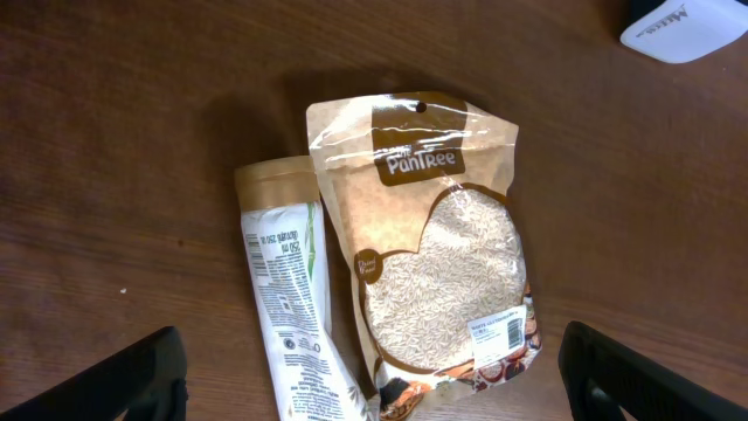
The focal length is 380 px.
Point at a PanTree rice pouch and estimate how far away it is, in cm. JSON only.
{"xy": [411, 151], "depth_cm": 27.3}
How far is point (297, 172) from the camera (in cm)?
21.5
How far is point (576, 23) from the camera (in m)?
0.34
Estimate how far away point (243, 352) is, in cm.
25.0
